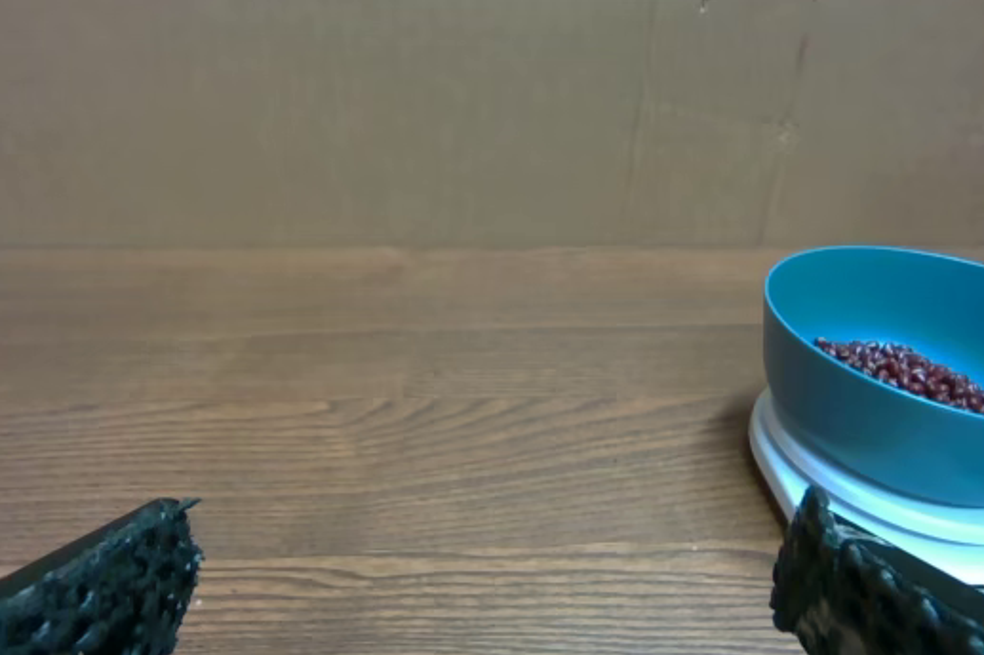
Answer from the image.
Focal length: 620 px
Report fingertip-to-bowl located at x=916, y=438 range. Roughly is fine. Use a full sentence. The bowl located at x=916, y=438 sits 235 millimeters from the gripper's fingertips.
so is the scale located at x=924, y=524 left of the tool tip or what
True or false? false
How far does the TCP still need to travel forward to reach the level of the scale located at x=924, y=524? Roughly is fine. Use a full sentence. The forward distance from the fingertips along the gripper's pointing direction to the scale located at x=924, y=524 is 136 millimeters.
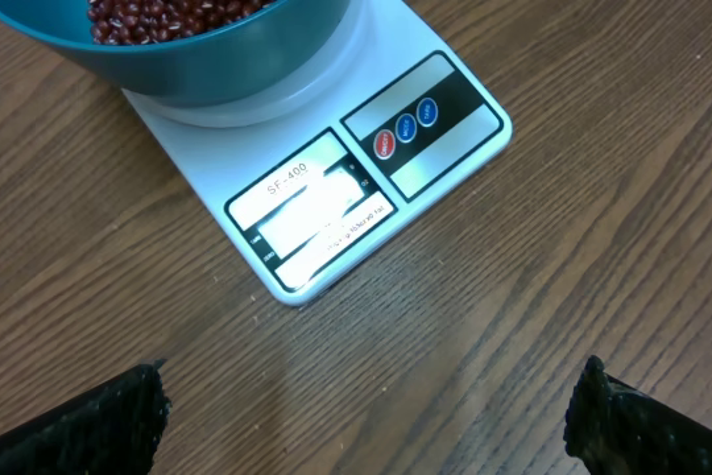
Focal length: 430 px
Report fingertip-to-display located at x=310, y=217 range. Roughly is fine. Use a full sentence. The display located at x=310, y=217 sits 127 millimeters from the gripper's fingertips.
